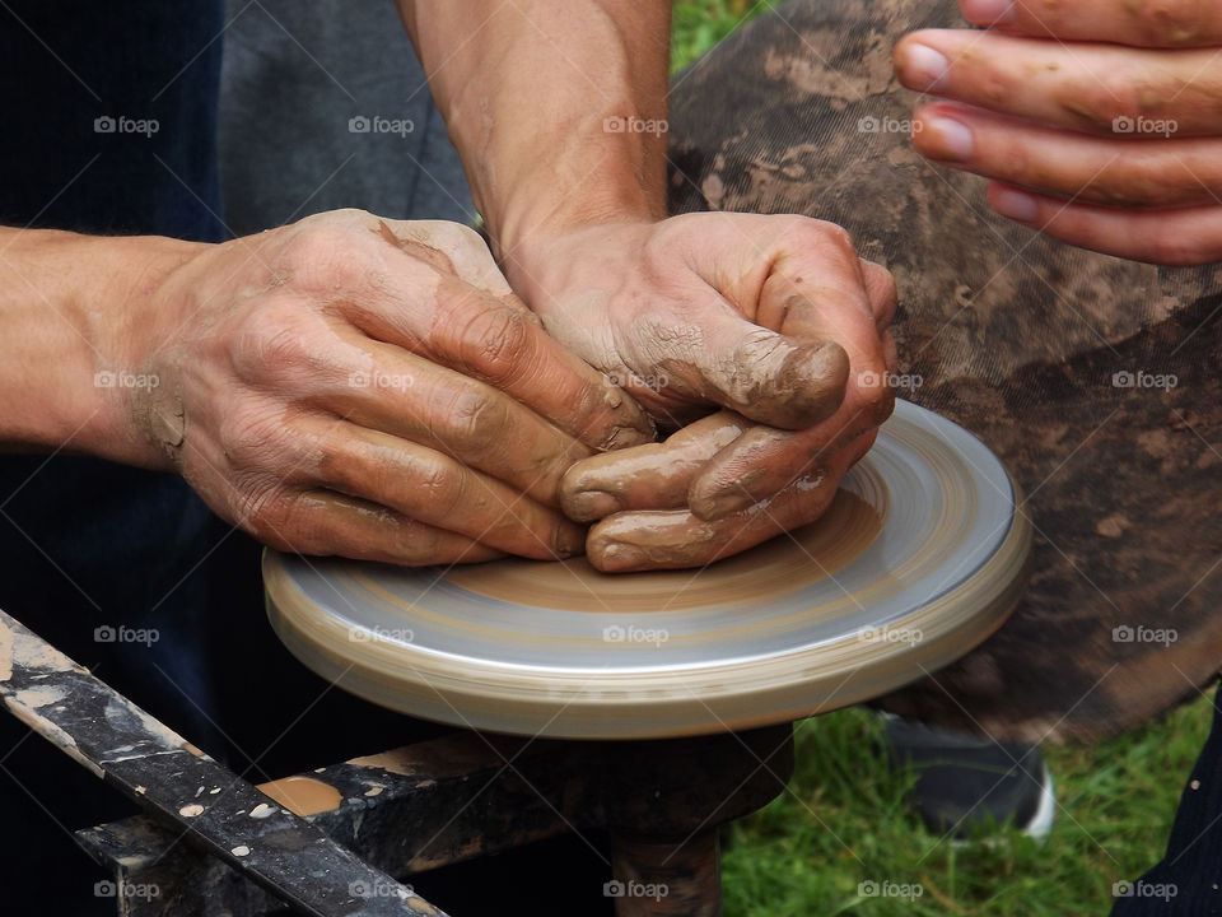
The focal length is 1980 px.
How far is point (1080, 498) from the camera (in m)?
1.01
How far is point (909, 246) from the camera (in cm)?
103.6
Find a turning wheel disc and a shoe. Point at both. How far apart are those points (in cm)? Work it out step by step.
Turning wheel disc: at (684, 624), depth ≈ 68.9 cm
Shoe: at (973, 780), depth ≈ 125.2 cm
Gap in the image plane ≈ 25.0 cm
Depth gap = 125.2 − 68.9 = 56.3 cm
Total distance = √(gap in the image plane² + depth gap²) = √(25.0² + 56.3²) = 61.6 cm
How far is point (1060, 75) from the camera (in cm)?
67.9
